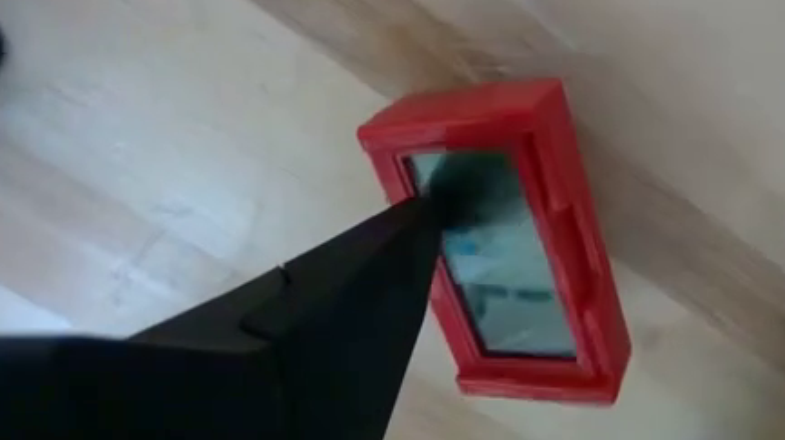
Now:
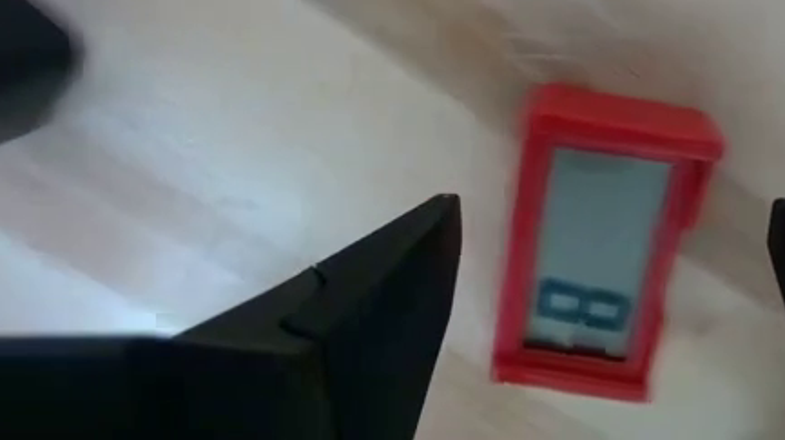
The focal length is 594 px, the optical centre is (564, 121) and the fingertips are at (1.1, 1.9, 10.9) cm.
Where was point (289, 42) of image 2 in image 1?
[227, 44]
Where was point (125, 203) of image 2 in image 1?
[49, 211]
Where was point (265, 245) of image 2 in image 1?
[198, 254]
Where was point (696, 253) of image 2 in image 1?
[631, 260]
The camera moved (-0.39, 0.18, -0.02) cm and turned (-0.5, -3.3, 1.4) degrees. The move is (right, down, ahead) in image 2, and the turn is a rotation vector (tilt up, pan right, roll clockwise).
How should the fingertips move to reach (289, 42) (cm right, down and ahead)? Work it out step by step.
Match in image 1: (227, 44)
Lens distortion: small
With the camera's turn undone = (227, 44) rotated by (0.5, 3.3, -1.4) degrees = (269, 49)
Parallax in x = 269 - 289 = -20 px
Pixels from centre = 269 - 564 = -295 px
Depth = (focal length * move right - pixels from centre * move ahead) / parallax = (594 * (-0.39) - (-295) * (-0.02)) / (-20) = (-231.66 - 5.9) / (-20) = -237.56 / (-20) = 11.9 cm
Right of the camera = (x - centre x) * depth / focal length = (289 - 564) * 11.9 / 594 = -5.5 cm
Down from the camera = (y - centre y) * depth / focal length = (42 - 121) * 11.9 / 594 = -1.6 cm
Offset = (right, down, depth) - fingertips = (-5.5, -1.6, 11.9) - (1.1, 1.9, 10.9) = (-6.6, -3.5, 1.0) cm
Between the fingers? no
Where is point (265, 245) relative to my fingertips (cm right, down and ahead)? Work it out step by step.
Match in image 1: (198, 254)
Lens distortion: small
With the camera's turn undone = (198, 254) rotated by (0.5, 3.3, -1.4) degrees = (247, 253)
Parallax in x = 247 - 265 = -18 px
Pixels from centre = 247 - 564 = -317 px
Depth = (focal length * move right - pixels from centre * move ahead) / parallax = (594 * (-0.39) - (-317) * (-0.02)) / (-18) = (-231.66 - 6.34) / (-18) = -238 / (-18) = 13.2 cm
Right of the camera = (x - centre x) * depth / focal length = (265 - 564) * 13.2 / 594 = -6.6 cm
Down from the camera = (y - centre y) * depth / focal length = (245 - 121) * 13.2 / 594 = 2.8 cm
Offset = (right, down, depth) - fingertips = (-6.6, 2.8, 13.2) - (1.1, 1.9, 10.9) = (-7.7, 0.9, 2.3) cm
Between the fingers? no
